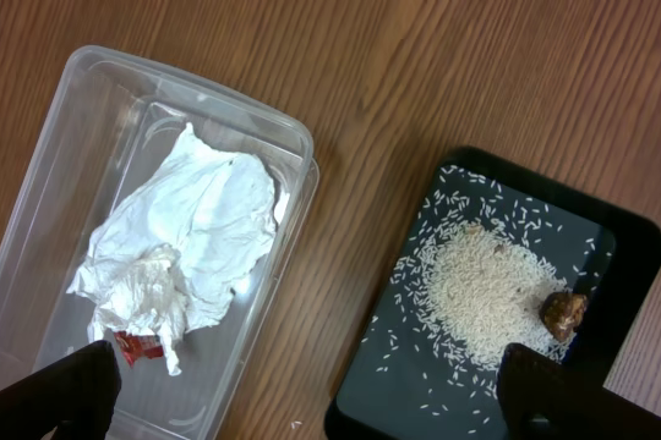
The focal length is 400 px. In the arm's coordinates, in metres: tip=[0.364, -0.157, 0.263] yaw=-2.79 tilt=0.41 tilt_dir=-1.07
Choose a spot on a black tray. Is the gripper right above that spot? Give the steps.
Black tray: pixel (376, 411)
Spot straight below the gripper: (327, 249)
Error right in the image ≈ 0.046 m
Error up in the image ≈ -0.148 m
Image right, in the arm's axes = (cos(yaw), sin(yaw)) = (cos(-2.79), sin(-2.79)) = (-0.939, -0.344)
Image up, in the arm's axes = (-sin(yaw), cos(yaw)) = (0.344, -0.939)
Move = error right × image right + error up × image up = 0.046 × (-0.939, -0.344) + (-0.148) × (0.344, -0.939) = (-0.094, 0.123) m
Goal = tip + move = (0.364, -0.157) + (-0.094, 0.123) = (0.270, -0.034) m
Length of the move = √((-0.094)² + 0.123²) = 0.155 m
Lined up (within 0.02 m)? 0.155 ≥ 0.02, so no
